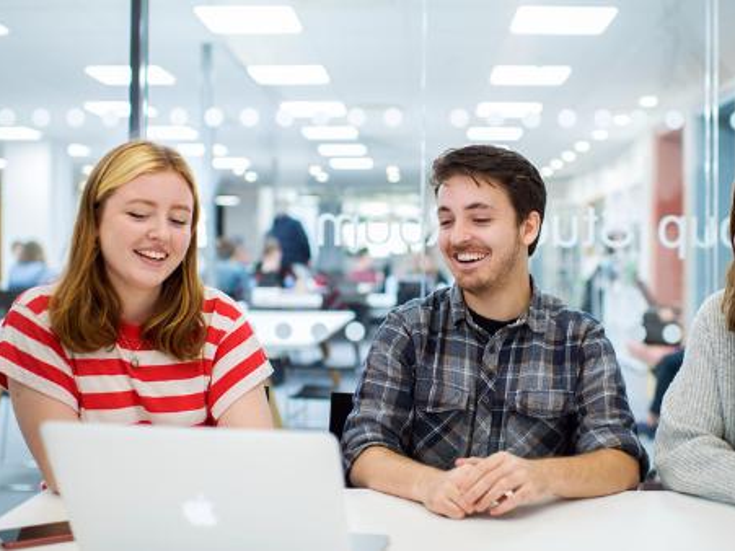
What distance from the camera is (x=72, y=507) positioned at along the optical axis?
0.91 metres

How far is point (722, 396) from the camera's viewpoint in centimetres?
148

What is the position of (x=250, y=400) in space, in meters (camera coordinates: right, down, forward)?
(-0.23, 0.24, 1.56)

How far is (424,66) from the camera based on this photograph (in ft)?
11.9

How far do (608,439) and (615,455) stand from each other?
7 centimetres

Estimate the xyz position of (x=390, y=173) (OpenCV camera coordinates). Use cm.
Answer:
(11, -47, 363)

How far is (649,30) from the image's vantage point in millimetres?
3534

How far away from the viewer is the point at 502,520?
1.17 meters

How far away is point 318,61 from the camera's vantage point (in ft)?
12.0

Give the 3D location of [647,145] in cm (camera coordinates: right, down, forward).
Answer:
(129, -60, 360)

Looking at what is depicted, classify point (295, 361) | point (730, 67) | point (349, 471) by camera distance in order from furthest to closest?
point (295, 361) > point (730, 67) > point (349, 471)

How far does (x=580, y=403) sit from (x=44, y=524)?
98 centimetres

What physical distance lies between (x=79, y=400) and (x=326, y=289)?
231cm

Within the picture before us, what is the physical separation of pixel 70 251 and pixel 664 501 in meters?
1.17

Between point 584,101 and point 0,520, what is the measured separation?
121 inches

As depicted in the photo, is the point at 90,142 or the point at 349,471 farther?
the point at 90,142

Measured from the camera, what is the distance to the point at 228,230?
3.78m

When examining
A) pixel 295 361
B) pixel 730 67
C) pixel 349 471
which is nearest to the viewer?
pixel 349 471

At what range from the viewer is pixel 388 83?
3669 mm

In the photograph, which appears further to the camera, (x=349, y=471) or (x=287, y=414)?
(x=287, y=414)

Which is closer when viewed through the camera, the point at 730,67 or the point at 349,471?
the point at 349,471

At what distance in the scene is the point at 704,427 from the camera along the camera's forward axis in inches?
56.5

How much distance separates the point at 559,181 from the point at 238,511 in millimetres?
2982
